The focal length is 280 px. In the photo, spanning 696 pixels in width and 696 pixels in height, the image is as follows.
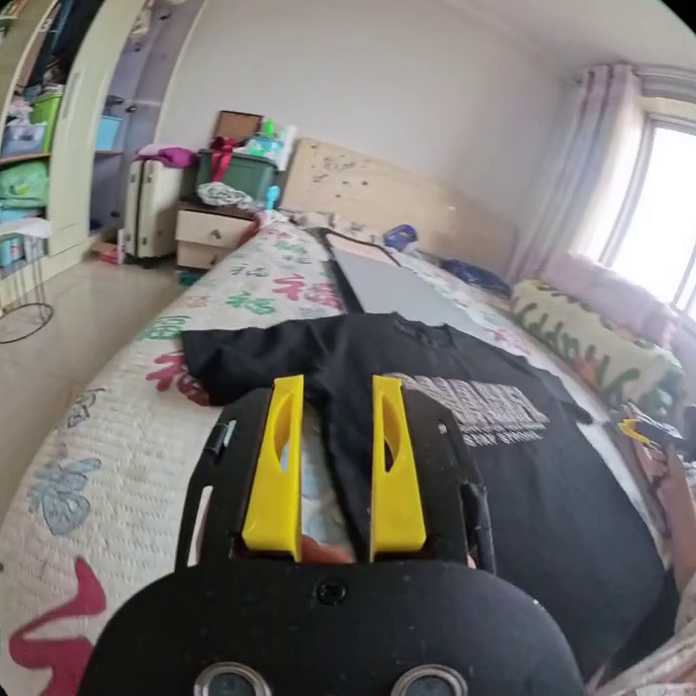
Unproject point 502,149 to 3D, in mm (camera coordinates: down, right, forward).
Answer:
(-1999, 1529, 2126)

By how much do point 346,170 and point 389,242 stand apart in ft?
2.390

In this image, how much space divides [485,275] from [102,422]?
2.757 m

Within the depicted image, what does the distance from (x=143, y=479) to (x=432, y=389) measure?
0.463m

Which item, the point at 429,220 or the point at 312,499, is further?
the point at 429,220

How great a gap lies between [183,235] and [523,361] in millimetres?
2036

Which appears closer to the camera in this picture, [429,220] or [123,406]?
[123,406]

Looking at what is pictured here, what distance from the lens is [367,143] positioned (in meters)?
2.065

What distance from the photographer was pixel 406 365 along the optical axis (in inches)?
21.41

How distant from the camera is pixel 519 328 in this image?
141.8cm

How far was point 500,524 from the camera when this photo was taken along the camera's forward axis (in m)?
0.278

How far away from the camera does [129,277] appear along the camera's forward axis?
5.452 feet

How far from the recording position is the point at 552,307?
1.343 m

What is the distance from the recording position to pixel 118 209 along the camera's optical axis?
1903 mm

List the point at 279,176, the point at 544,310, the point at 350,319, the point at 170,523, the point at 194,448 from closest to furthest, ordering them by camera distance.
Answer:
1. the point at 170,523
2. the point at 194,448
3. the point at 350,319
4. the point at 544,310
5. the point at 279,176

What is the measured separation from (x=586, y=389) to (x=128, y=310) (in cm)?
244.0

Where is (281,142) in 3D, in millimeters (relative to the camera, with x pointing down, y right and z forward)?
(-1635, -512, 1839)

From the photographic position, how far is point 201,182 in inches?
67.06

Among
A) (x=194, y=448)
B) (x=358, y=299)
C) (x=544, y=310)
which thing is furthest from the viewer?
(x=544, y=310)

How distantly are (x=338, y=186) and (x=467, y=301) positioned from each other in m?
1.501

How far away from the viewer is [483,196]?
236.8 centimetres

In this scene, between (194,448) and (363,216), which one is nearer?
(194,448)

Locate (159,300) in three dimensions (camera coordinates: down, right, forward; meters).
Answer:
(-0.331, -1.205, 1.534)
